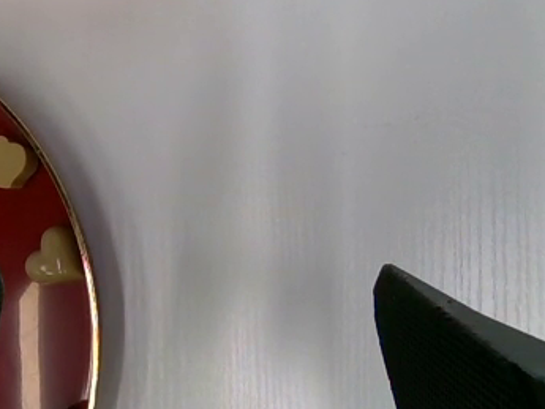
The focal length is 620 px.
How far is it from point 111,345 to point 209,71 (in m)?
0.136

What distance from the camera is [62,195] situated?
0.265m

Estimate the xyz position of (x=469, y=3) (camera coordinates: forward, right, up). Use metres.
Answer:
(0.279, 0.085, 0.087)

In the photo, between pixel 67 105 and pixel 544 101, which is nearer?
pixel 544 101

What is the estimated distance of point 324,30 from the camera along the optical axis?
28.4cm

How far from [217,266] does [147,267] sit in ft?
0.109

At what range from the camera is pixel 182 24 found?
29.1 centimetres

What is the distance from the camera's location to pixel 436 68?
10.96 inches

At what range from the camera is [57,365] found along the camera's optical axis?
28.1 cm

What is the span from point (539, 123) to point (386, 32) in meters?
0.075

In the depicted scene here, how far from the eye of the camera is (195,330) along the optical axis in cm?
28.1

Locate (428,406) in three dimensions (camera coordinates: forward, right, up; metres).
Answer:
(0.121, 0.029, -0.038)

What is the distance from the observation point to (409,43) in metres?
0.280

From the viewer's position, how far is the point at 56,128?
0.294 meters

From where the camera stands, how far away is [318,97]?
283 millimetres

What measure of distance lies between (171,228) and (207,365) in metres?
0.065

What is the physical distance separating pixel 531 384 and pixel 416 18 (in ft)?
0.732

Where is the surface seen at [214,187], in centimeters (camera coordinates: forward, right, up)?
(28.5, -2.7, 0.8)

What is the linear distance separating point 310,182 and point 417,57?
71mm
